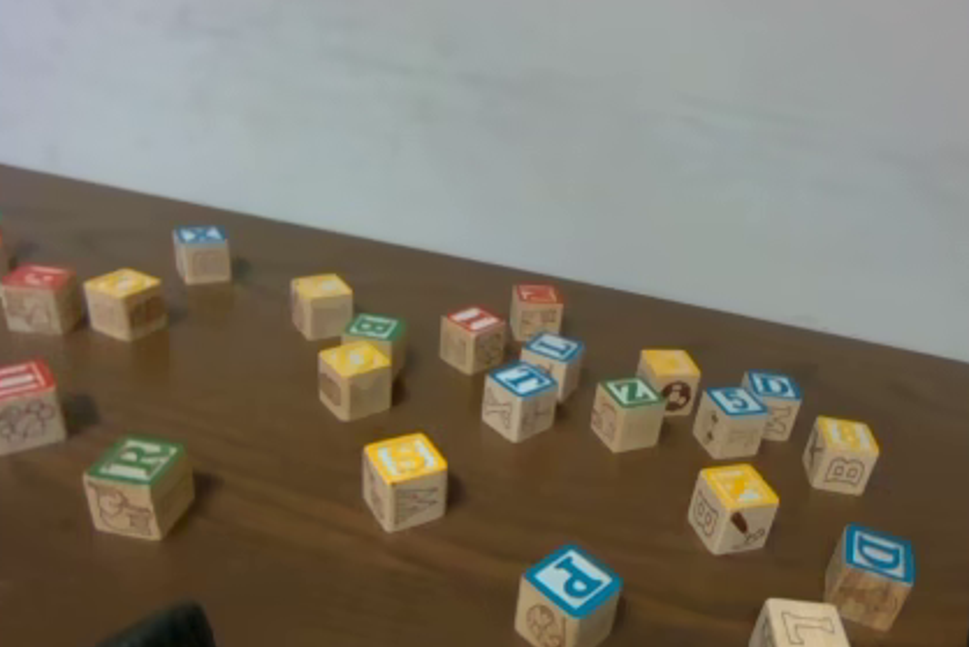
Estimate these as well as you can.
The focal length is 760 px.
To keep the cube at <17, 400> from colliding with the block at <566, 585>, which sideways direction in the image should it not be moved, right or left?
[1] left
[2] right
[2]

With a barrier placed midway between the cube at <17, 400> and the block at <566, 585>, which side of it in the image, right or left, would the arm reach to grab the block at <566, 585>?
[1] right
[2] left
[1]

